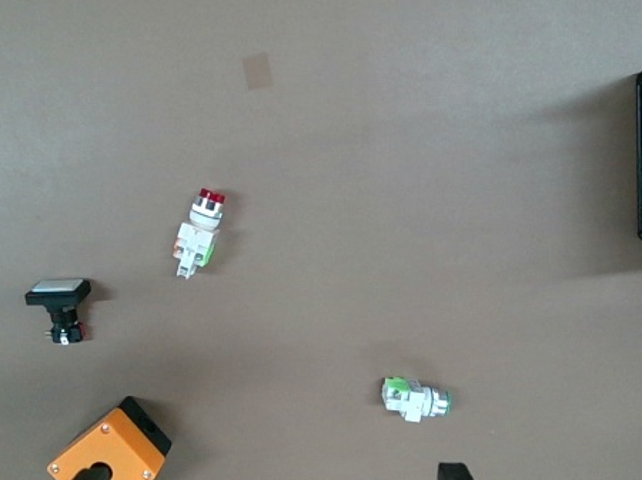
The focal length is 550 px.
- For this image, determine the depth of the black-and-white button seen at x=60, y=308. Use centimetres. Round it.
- 52 centimetres
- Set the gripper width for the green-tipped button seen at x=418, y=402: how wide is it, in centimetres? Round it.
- 4 centimetres
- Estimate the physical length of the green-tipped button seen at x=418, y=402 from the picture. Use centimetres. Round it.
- 7 centimetres
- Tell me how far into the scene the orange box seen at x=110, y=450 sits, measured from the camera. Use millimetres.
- 507 millimetres
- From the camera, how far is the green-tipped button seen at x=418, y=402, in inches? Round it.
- 21 inches
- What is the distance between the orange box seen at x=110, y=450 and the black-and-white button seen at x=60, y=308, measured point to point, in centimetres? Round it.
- 14 centimetres
